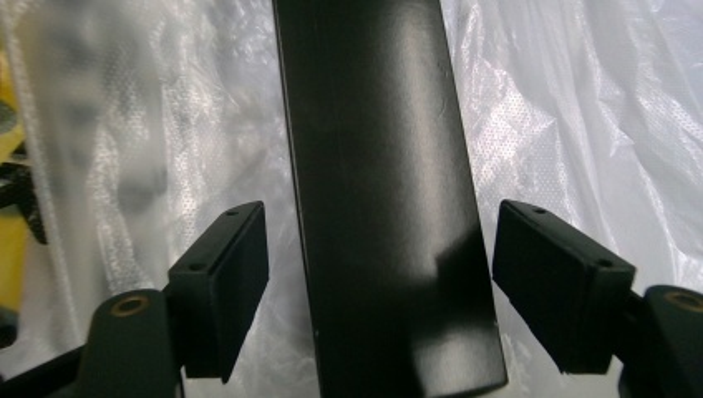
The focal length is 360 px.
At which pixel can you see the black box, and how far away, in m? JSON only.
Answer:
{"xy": [385, 191], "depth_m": 0.093}

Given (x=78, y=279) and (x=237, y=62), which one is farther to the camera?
(x=237, y=62)

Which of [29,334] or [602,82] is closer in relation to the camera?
[29,334]

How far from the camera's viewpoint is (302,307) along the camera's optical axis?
138 mm

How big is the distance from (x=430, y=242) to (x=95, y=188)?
0.098 metres

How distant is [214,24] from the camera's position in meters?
0.141

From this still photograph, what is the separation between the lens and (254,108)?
14.2 cm

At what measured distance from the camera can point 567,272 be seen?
0.226ft

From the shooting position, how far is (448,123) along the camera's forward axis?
0.098 m

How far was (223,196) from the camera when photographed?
13.3 cm

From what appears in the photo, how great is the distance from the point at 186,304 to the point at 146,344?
1.2 cm

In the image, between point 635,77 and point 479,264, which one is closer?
point 479,264

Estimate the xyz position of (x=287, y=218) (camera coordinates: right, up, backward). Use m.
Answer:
(-0.025, -0.008, -0.141)

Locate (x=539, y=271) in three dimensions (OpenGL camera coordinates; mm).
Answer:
(41, -16, -77)

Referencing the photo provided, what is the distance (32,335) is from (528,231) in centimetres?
14.0

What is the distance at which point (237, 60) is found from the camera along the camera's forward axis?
143mm

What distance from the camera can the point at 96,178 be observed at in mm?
107

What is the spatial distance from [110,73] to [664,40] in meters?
0.200
